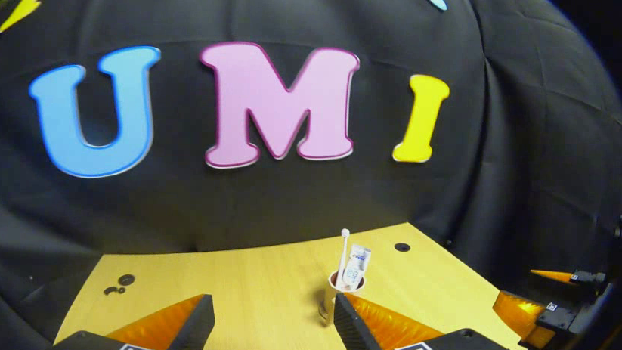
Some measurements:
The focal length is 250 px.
depth of the spot at pixel (123, 51)
Report lengths in millimeters. A rough figure will do. Reply in plain English.

The spot at pixel (123, 51) is at a depth of 265 mm.

closer one? the spot at pixel (177, 299) / the spot at pixel (142, 25)
Reply in plain English.

The spot at pixel (177, 299) and the spot at pixel (142, 25) differ in depth, and the closer of them is the spot at pixel (142, 25).

Compute the norm of the vector from the spot at pixel (239, 343) to the spot at pixel (193, 277). Report lengths in millimeters. A rough figure will do. Reply in plain English.

From the spot at pixel (239, 343) to the spot at pixel (193, 277) it is 222 mm.

How far off is the spot at pixel (193, 277) from whoever took this picture (millimeters)? A rough figure will do. Reply in plain English.

The spot at pixel (193, 277) appears at a camera distance of 454 mm.

What distance separates the spot at pixel (431, 261) from the spot at pixel (123, 51) (millimeters)? A rough figure will do. Reply in plain English.

The vector from the spot at pixel (431, 261) to the spot at pixel (123, 51) has a length of 871 mm.

Give me the depth of the spot at pixel (239, 343). Report lengths in millimeters. A rough figure will do. Reply in plain English.

The spot at pixel (239, 343) is at a depth of 305 mm.

